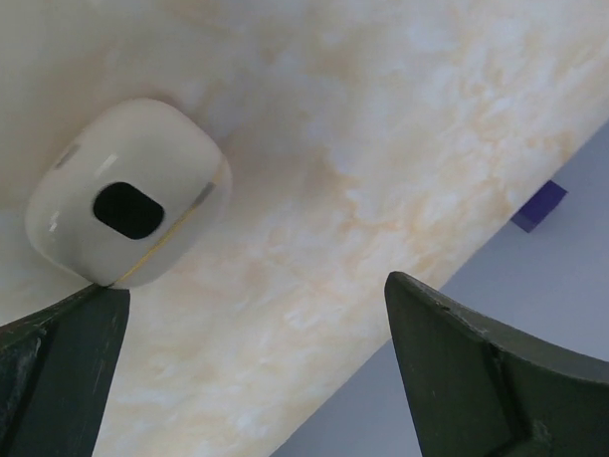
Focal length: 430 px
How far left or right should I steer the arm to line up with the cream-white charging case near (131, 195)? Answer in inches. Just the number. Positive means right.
-1.2
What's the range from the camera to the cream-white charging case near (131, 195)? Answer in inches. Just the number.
4.4
